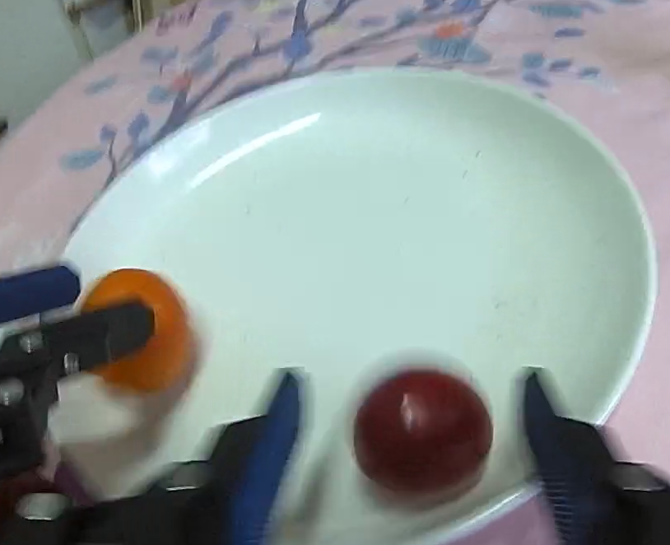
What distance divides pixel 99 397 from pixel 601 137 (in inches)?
11.10

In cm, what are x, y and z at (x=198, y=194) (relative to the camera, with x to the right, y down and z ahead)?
(-7.6, -4.2, 27.1)

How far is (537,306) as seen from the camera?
0.590 feet

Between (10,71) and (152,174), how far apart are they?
3.856ft

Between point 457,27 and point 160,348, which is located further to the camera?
point 457,27

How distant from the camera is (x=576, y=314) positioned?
0.546ft

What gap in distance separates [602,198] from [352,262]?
109 millimetres

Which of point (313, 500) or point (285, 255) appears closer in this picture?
point (313, 500)

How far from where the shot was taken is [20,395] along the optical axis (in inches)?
3.70

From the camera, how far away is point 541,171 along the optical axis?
0.213 m

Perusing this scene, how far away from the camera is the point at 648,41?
1.008ft

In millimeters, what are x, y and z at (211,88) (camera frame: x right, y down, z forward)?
(-102, -143, 377)

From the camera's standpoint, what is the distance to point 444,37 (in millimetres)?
356

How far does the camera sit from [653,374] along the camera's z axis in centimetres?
15.8

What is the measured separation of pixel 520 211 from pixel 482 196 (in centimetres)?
2.2

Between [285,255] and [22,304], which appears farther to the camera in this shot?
[285,255]

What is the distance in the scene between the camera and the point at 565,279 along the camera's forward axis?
7.08 inches

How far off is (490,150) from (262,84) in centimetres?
19.8

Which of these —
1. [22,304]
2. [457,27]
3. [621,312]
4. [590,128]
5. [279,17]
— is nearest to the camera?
[621,312]

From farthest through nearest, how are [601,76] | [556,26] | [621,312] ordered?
[556,26] > [601,76] > [621,312]

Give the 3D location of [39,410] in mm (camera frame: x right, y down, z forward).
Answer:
(-68, 31, 97)

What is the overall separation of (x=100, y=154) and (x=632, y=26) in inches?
17.14

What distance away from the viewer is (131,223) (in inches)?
9.93
